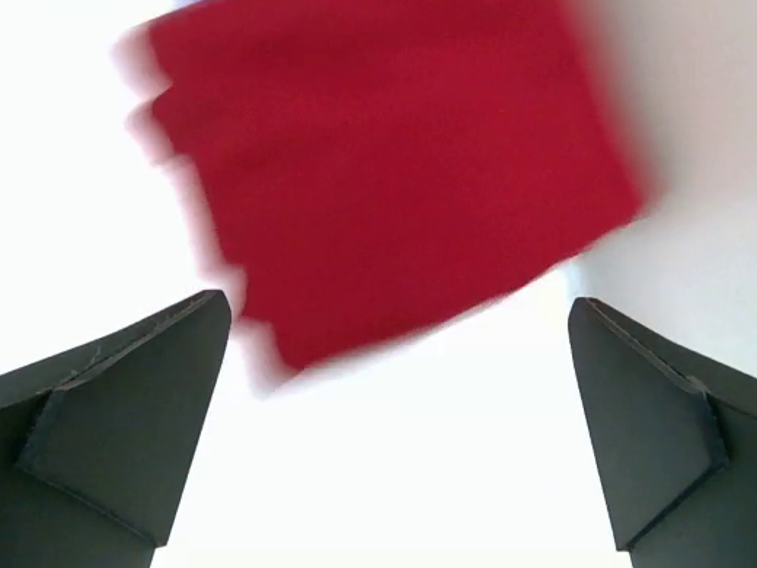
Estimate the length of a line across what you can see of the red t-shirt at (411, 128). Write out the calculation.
Physical span ≈ 25.0 cm
Edges: (206, 203), (599, 61)
Apparent span = √((599 − 206)² + (203 − 61)²) = 418 px
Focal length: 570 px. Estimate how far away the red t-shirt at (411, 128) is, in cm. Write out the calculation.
Depth = focal length × physical span / apparent span = 570 × 25.0 / 418 = 34.1 cm
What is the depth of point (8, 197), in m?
0.347
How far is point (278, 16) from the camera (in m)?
0.328
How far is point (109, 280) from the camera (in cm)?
35.6
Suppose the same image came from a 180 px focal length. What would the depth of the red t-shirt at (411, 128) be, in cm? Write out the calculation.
Depth = focal length × physical span / apparent span = 180 × 25.0 / 418 = 10.8 cm
